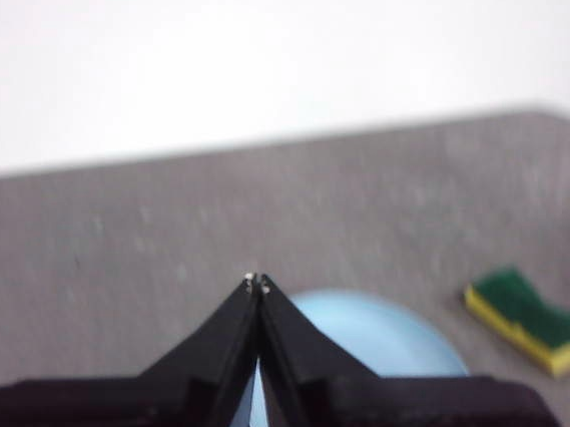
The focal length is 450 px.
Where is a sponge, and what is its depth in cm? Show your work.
Location: (520, 319)
Opposite edges: (509, 340), (541, 299)
Size in pixels = √((541 - 509)² + (340 - 299)²) = 52 px
Physical size ≈ 5.2 cm
Depth = focal length × physical size / size in pixels = 450 × 5.2 / 52 = 45.0 cm
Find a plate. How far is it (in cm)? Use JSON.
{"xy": [369, 333], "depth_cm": 45.7}
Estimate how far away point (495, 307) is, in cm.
47.1
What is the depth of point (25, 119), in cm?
71.3
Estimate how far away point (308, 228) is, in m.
0.633
